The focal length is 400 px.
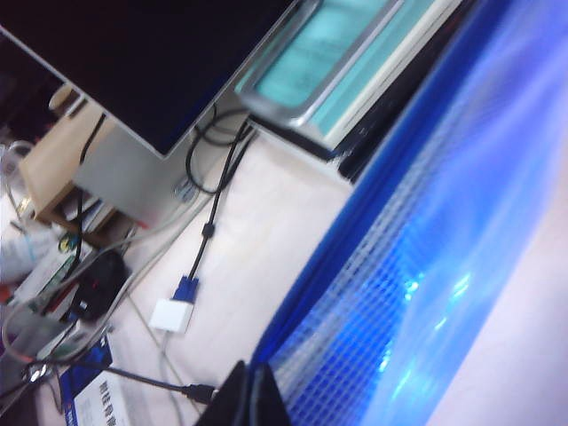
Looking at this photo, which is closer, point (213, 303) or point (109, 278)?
point (213, 303)

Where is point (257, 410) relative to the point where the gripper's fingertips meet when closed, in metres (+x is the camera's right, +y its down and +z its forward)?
(0.003, 0.000, -0.016)

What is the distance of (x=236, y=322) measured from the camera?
50.7cm

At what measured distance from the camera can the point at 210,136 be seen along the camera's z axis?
64.9cm

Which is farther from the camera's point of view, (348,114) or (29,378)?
(29,378)

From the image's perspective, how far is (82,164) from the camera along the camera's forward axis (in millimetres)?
552

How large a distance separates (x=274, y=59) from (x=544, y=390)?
1.578ft

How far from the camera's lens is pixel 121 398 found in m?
0.512

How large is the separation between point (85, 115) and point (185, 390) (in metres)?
0.495

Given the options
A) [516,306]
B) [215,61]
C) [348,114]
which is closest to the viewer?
[516,306]

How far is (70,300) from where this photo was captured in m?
0.642

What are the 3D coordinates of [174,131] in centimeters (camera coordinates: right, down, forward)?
(-12.3, -8.7, 42.5)

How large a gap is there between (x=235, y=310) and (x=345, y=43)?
0.362 meters

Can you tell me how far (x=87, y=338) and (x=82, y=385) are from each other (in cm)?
7.5

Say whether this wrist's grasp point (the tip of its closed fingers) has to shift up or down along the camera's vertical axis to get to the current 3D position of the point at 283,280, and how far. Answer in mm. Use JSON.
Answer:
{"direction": "down", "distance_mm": 45}

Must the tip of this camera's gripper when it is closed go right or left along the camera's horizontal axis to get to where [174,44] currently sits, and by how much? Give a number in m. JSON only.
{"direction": "left", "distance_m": 0.102}

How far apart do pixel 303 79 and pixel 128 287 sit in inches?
16.45

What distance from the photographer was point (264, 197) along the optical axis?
0.588m

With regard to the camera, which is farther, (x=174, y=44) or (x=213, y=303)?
(x=213, y=303)

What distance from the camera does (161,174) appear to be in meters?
0.633

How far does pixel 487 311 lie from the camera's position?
0.369 m

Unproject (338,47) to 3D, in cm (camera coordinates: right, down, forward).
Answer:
(5.8, -20.7, 50.2)

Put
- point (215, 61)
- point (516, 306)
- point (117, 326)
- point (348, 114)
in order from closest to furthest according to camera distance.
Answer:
point (516, 306), point (215, 61), point (348, 114), point (117, 326)

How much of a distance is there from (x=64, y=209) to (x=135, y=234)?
0.113 meters

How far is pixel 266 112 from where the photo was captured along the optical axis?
1.677 ft

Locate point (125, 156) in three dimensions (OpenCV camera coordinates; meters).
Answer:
(-0.240, -0.083, 0.584)

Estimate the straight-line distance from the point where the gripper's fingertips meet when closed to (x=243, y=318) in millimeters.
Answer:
423
